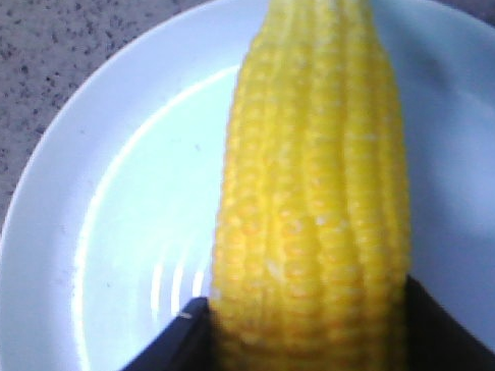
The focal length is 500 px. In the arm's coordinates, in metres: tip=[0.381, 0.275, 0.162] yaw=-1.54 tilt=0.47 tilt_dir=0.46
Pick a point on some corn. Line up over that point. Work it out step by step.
Corn: pixel (311, 252)
Going straight down, the gripper lands at: (313, 332)
Error right in the image ≈ 0.005 m
Error up in the image ≈ 0.019 m
Image right, in the arm's axes = (cos(yaw), sin(yaw)) = (cos(-1.54), sin(-1.54)) = (0.031, -1.000)
Image up, in the arm's axes = (-sin(yaw), cos(yaw)) = (1.000, 0.031)
Move = error right × image right + error up × image up = 0.005 × (0.031, -1.000) + 0.019 × (1.000, 0.031) = (0.019, -0.004) m
Goal = tip + move = (0.381, 0.275) + (0.019, -0.004) = (0.400, 0.271) m
Length of the move = √(0.019² + (-0.004)²) = 0.019 m
Lined up before the move (within 0.02 m)? 0.019 < 0.02, so yes
